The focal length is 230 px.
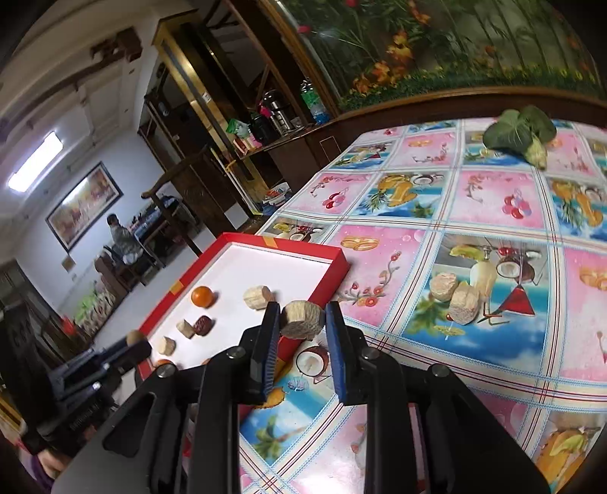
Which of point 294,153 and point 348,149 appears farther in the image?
point 294,153

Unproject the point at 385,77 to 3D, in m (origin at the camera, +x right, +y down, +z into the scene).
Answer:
(0.449, -0.916, 0.929)

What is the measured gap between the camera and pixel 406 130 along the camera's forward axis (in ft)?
1.488

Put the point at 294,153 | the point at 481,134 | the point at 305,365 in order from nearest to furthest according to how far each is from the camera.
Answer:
the point at 305,365, the point at 481,134, the point at 294,153

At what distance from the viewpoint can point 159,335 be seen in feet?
1.016

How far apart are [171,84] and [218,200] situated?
2.165 metres

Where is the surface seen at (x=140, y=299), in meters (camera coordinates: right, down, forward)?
(-2.377, 0.723, 2.823)

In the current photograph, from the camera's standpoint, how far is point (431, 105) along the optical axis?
2.764ft

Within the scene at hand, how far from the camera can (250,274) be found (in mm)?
320

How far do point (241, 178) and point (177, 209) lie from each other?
1923mm

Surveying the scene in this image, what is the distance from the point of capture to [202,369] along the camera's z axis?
0.228 feet

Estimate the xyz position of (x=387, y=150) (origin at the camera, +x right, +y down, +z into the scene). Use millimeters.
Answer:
(185, -213, 443)

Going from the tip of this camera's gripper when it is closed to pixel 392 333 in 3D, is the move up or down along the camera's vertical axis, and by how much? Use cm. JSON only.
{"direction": "down", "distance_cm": 3.1}

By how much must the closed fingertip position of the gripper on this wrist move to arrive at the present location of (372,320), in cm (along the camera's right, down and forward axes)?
(6.1, 2.4, 6.1)

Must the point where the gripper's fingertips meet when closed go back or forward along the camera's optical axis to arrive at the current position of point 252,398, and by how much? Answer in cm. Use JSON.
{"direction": "back", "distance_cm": 6.6}

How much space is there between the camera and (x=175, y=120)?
9.486 feet

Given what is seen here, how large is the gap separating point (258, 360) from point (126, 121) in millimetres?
5493

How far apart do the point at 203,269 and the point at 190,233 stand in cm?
395.7

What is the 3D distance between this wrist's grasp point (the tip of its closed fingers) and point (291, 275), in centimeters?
15.1

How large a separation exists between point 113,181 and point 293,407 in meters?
5.371

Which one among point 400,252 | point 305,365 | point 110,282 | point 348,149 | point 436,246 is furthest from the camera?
point 110,282

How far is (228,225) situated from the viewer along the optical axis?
121.1cm

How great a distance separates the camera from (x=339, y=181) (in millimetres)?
429

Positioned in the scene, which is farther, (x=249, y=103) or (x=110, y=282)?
(x=110, y=282)

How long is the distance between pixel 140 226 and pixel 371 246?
382.4 cm

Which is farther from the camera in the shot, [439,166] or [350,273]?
[439,166]

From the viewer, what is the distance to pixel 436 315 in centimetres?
16.0
